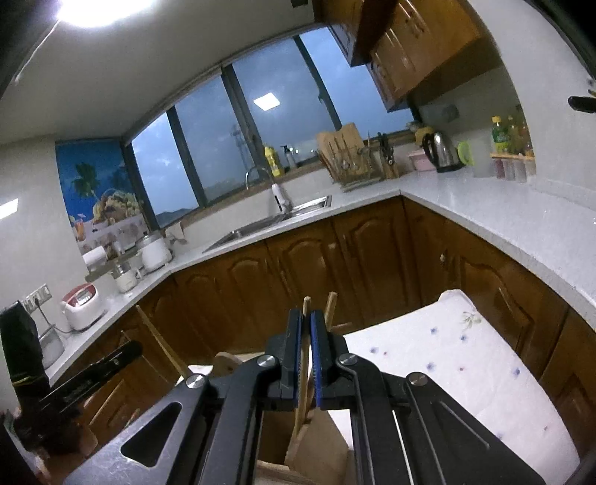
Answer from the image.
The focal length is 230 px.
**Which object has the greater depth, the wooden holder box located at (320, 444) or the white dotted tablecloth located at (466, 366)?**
the white dotted tablecloth

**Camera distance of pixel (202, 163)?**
1.58 metres

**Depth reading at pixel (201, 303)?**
1.25 metres

